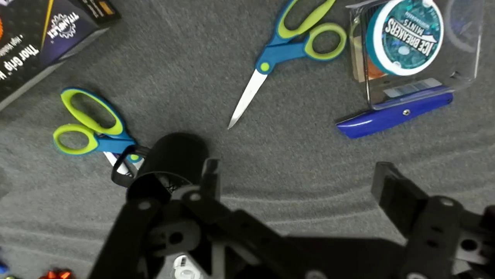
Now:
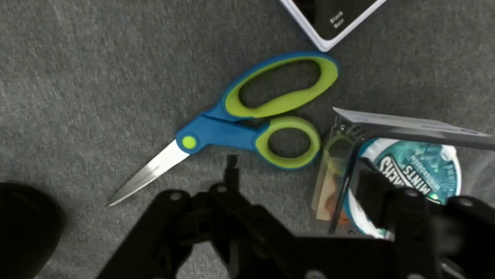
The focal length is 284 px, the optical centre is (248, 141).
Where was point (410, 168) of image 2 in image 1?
[407, 20]
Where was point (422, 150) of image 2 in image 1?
[410, 6]
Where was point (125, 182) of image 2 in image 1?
[234, 110]
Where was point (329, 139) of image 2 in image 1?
[351, 28]
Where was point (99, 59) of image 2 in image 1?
[197, 39]
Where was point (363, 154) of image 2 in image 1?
[371, 24]
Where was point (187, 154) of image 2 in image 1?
[266, 75]
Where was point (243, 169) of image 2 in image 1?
[302, 72]
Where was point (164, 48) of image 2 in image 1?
[231, 15]
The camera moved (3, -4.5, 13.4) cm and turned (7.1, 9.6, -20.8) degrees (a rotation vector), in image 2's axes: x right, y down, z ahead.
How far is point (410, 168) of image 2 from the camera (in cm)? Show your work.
Same point in image 1: (407, 20)
Lens distortion: small
Corrected for the turn = (407, 20) rotated by (-7.1, -9.6, 20.8) degrees = (369, 115)
Shift in y = 115 - 168 = -53 px
Pixels from centre = 115 - 141 = -26 px
Depth = (focal length * move down - pixels from centre * move ahead) / shift = (284 * (-4.5) - (-26) * 13.4) / (-53) = (-1278 - (-348.4)) / (-53) = -929.6 / (-53) = 17.5 cm
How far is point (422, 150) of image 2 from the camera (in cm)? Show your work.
Same point in image 1: (410, 6)
Lens distortion: small
Corrected for the turn = (410, 6) rotated by (-7.1, -9.6, 20.8) degrees = (374, 105)
Shift in x = 374 - 422 = -48 px
Pixels from centre = 374 - 248 = 126 px
Depth = (focal length * move right - pixels from centre * move ahead) / shift = (284 * 3 - 126 * 13.4) / (-48) = (852 - 1688.4) / (-48) = -836.4 / (-48) = 17.4 cm
